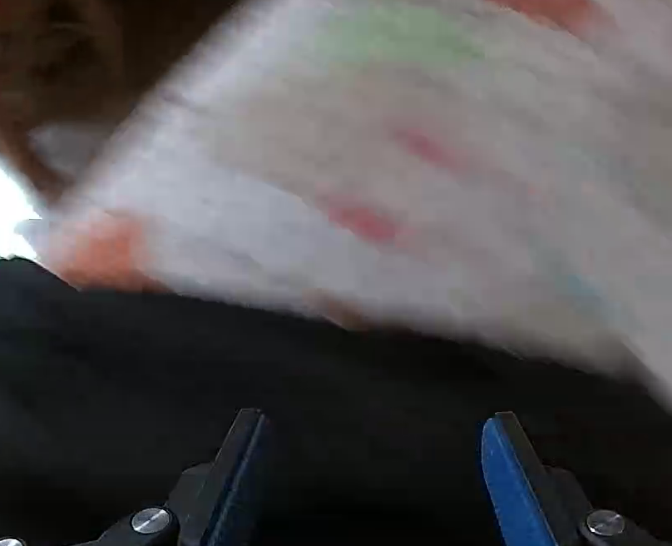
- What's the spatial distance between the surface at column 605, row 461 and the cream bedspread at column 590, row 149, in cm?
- They're about 14.8 centimeters apart.
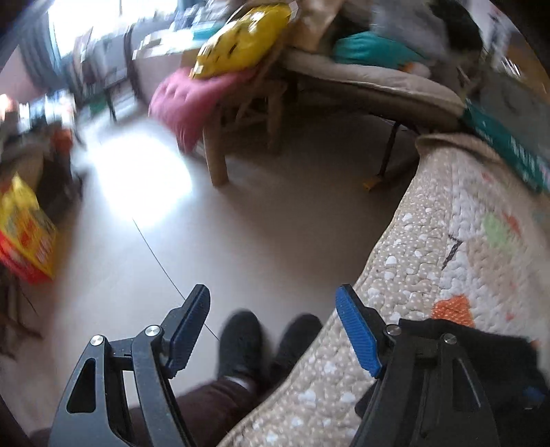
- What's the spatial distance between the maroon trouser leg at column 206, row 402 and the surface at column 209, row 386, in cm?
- They're about 4.5 centimeters apart.
